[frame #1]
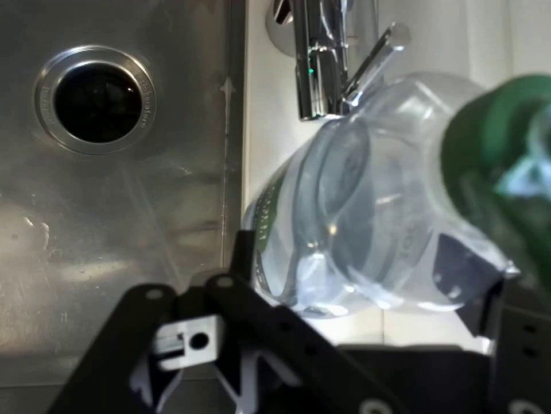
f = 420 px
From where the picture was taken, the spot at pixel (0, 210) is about 407 mm away.
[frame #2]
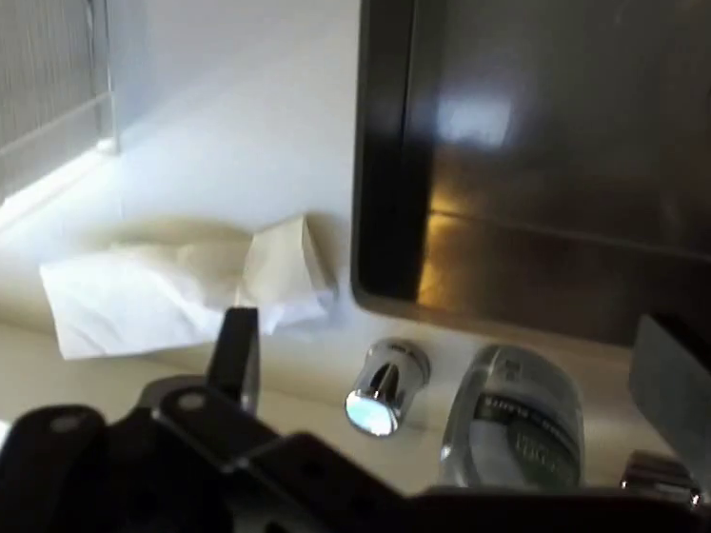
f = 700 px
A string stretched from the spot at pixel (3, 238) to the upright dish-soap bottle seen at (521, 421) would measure 427 mm.
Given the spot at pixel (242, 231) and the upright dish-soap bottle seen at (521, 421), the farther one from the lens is the spot at pixel (242, 231).
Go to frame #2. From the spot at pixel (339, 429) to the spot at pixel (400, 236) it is 183 mm.
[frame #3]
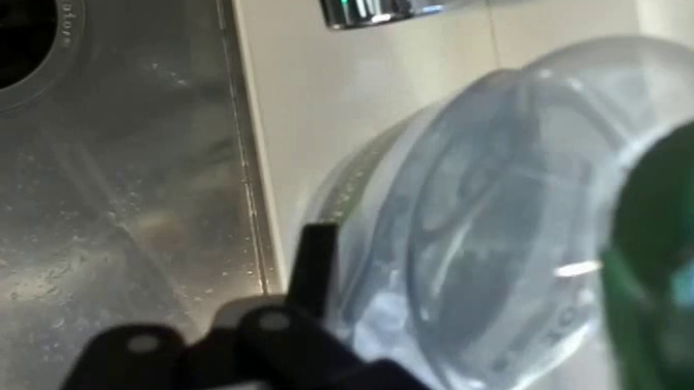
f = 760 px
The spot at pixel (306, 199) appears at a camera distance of 285 mm.
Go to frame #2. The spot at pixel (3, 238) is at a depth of 557 mm.
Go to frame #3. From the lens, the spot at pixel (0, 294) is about 430 mm away.
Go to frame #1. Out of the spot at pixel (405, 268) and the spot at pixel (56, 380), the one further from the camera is the spot at pixel (56, 380).
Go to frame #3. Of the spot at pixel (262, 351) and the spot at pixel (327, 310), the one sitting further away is the spot at pixel (327, 310).
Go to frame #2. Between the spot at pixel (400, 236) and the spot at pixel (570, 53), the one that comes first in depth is the spot at pixel (570, 53).
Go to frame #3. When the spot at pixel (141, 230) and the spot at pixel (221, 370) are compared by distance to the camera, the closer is the spot at pixel (221, 370).
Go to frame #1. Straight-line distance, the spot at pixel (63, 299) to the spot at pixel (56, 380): 75 mm.
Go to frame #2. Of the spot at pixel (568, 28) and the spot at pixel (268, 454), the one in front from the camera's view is the spot at pixel (268, 454).
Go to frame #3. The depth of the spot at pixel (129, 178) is 444 mm.
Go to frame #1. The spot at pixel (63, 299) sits 408 mm from the camera.
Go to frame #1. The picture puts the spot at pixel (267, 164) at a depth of 290 mm.
